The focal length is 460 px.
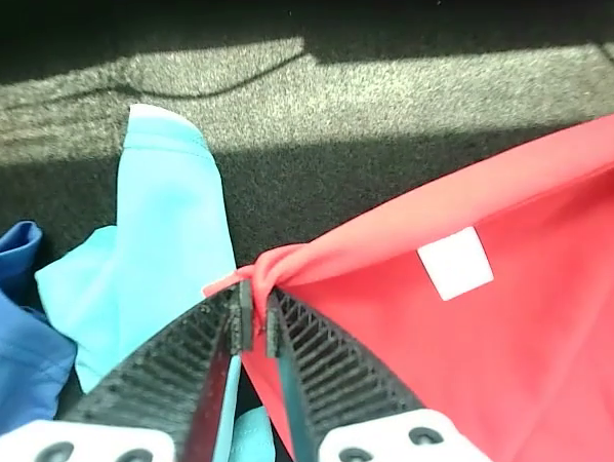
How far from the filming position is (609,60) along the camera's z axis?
0.229 metres

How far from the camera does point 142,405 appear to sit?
3.37 inches

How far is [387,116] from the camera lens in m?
0.248

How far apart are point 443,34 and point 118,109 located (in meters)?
0.181

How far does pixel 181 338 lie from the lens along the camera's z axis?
0.106 m

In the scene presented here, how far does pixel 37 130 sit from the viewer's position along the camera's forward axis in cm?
26.2

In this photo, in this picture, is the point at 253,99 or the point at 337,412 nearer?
the point at 337,412

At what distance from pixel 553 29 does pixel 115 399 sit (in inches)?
10.17

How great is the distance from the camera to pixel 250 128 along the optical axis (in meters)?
0.261

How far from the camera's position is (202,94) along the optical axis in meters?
0.264

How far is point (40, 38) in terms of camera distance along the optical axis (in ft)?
0.844

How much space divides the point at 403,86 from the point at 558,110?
7.8 centimetres

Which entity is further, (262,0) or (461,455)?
(262,0)

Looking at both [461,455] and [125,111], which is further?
[125,111]

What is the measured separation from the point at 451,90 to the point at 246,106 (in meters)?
0.112

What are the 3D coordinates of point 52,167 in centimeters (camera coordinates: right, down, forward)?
(-14.2, -3.5, 25.9)

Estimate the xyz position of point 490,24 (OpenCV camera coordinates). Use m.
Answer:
(0.096, -0.108, 0.242)
